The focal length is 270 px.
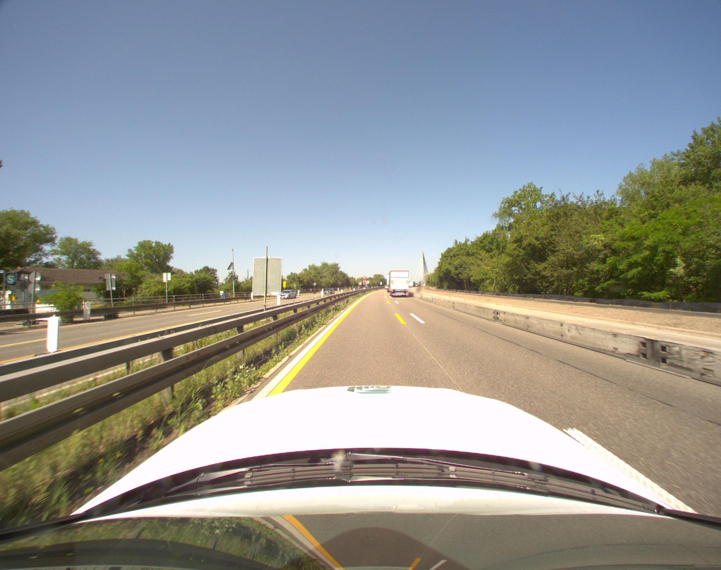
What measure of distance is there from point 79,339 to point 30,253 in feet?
49.3

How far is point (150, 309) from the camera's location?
1003 inches

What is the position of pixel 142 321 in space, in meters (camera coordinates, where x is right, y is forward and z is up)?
(-13.53, 16.40, -2.30)

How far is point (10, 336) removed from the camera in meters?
11.7

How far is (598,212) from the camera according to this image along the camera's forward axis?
19825 mm

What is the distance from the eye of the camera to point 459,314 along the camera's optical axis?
44.3ft

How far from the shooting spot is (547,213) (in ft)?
80.3

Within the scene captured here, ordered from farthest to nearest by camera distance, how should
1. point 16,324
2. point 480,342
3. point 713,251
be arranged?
point 16,324, point 713,251, point 480,342

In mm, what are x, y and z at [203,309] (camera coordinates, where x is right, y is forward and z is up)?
(-15207, 25264, -2398)

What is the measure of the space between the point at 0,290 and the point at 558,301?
3733 centimetres

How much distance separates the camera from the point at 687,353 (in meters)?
4.29

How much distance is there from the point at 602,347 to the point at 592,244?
56.0 feet

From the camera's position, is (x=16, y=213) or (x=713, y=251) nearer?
(x=713, y=251)

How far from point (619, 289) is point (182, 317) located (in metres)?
30.6

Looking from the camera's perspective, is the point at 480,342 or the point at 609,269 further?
the point at 609,269

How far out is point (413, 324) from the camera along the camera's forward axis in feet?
34.1

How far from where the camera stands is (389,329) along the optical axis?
917 centimetres

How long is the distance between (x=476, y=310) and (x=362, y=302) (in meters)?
12.2

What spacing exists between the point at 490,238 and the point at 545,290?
33.3 meters

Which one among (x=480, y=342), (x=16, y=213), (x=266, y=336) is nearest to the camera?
(x=266, y=336)

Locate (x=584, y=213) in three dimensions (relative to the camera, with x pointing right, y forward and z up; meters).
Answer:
(16.30, 20.11, 5.15)

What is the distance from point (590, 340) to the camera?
241 inches

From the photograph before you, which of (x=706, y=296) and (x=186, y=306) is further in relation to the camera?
(x=186, y=306)
